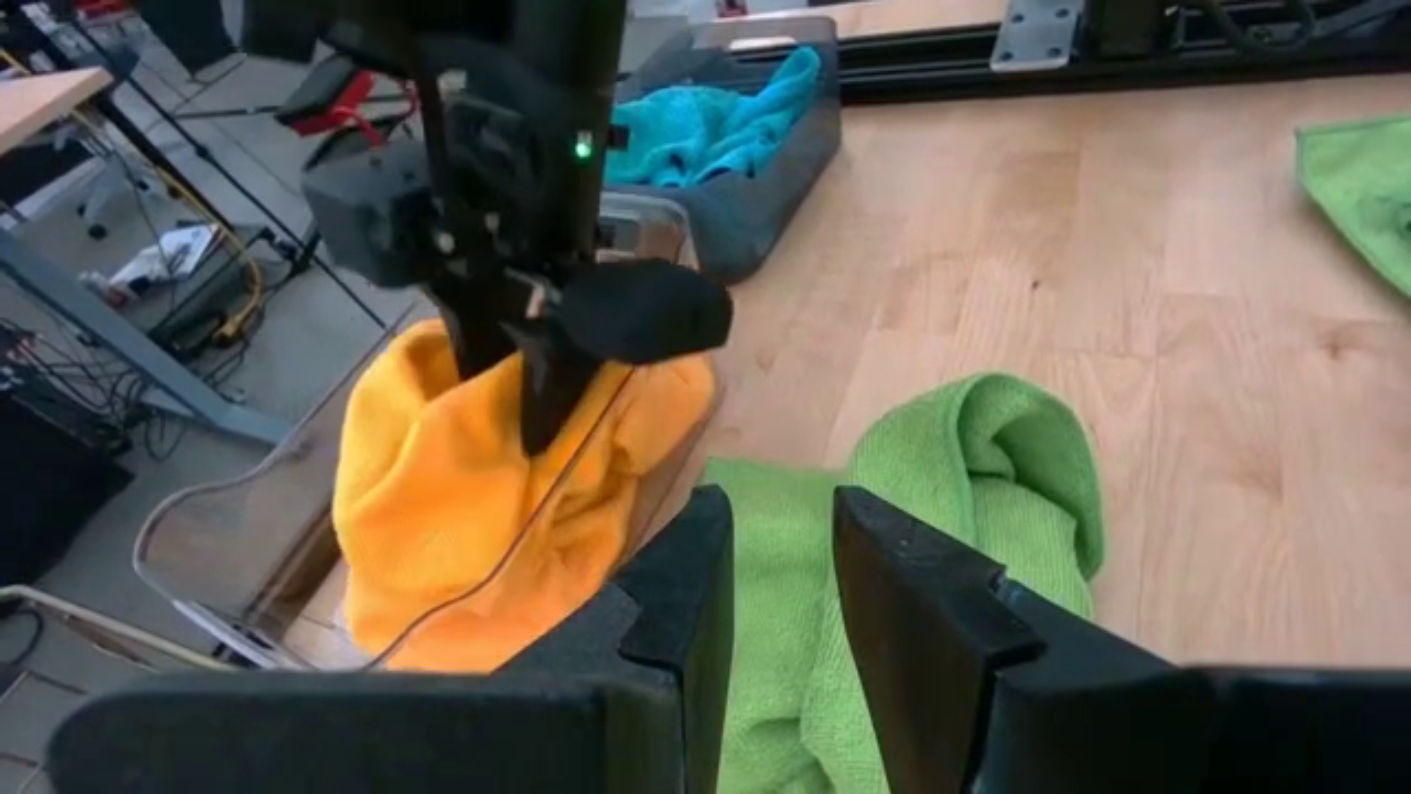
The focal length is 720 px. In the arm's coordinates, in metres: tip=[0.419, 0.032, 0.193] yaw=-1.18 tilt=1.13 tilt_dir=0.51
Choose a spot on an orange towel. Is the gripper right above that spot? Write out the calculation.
Orange towel: at (437, 492)
Going straight down, the gripper lands: below the picture
Error right in the picture ≈ -0.152 m
Error up in the picture ≈ 0.112 m
Picture right, in the arm's axes = (cos(yaw), sin(yaw)) = (cos(-1.18), sin(-1.18)) = (0.381, -0.925)
Picture up, in the arm's axes = (-sin(yaw), cos(yaw)) = (0.925, 0.381)
Move = error right × picture right + error up × picture up = -0.152 × (0.381, -0.925) + 0.112 × (0.925, 0.381) = (0.046, 0.183) m
Goal = tip + move = (0.419, 0.032) + (0.046, 0.183) = (0.465, 0.215) m
Distance to move = √(0.046² + 0.183²) = 0.189 m
Lined up (within 0.02 m)? 0.189 ≥ 0.02, so no
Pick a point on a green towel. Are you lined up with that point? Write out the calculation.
Green towel: at (977, 459)
Going straight down, the gripper lands: below the picture
Error right in the picture ≈ 0.059 m
Error up in the picture ≈ 0.112 m
Picture right, in the arm's axes = (cos(yaw), sin(yaw)) = (cos(-1.18), sin(-1.18)) = (0.381, -0.925)
Picture up, in the arm's axes = (-sin(yaw), cos(yaw)) = (0.925, 0.381)
Move = error right × picture right + error up × picture up = 0.059 × (0.381, -0.925) + 0.112 × (0.925, 0.381) = (0.126, -0.012) m
Goal = tip + move = (0.419, 0.032) + (0.126, -0.012) = (0.545, 0.020) m
Distance to move = √(0.126² + (-0.012)²) = 0.127 m
Lined up (within 0.02 m)? 0.127 ≥ 0.02, so no
